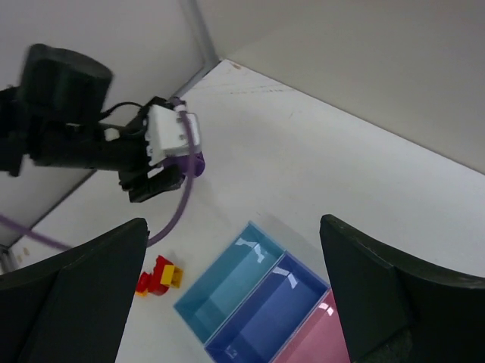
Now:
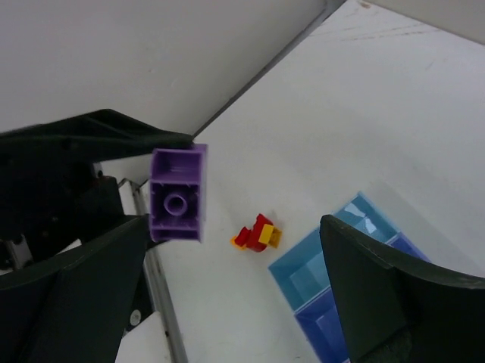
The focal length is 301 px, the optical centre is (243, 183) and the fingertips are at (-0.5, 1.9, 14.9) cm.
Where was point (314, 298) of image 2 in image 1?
[220, 327]
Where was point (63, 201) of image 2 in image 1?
out of view
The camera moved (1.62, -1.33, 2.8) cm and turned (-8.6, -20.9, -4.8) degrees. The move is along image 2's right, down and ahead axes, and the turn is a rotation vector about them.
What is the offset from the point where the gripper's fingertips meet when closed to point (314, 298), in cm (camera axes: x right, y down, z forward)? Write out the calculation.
Match in image 1: (220, 327)
Lens distortion: small
With the camera's turn undone = (220, 327) rotated by (8.6, 20.9, 4.8) degrees = (320, 280)
Shift in y = 280 - 298 = -18 px
Pixels from centre = 280 - 183 = 97 px
Depth = (focal length * move down - pixels from centre * move ahead) / shift = (301 * (-1.33) - 97 * 2.8) / (-18) = (-400.33 - 271.6) / (-18) = -671.93 / (-18) = 37.3 cm
Right of the camera ≈ 8.9 cm
Down from the camera ≈ 14.4 cm
From the fingertips = (right, down, depth) - fingertips = (8.9, 14.4, 37.3) - (-0.5, 1.9, 14.9) = (9.4, 12.5, 22.4) cm
Between the fingers? no
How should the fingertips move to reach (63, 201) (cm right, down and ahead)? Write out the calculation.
Match in image 1: out of view, so can't triangulate
Depth ≈ 21.0 cm
Right of the camera ≈ -12.8 cm
Down from the camera ≈ 1.3 cm
From the fingertips = (right, down, depth) - fingertips = (-12.8, 1.3, 21.0) - (-0.5, 1.9, 14.9) = (-12.3, -0.6, 6.1) cm
Between the fingers? no
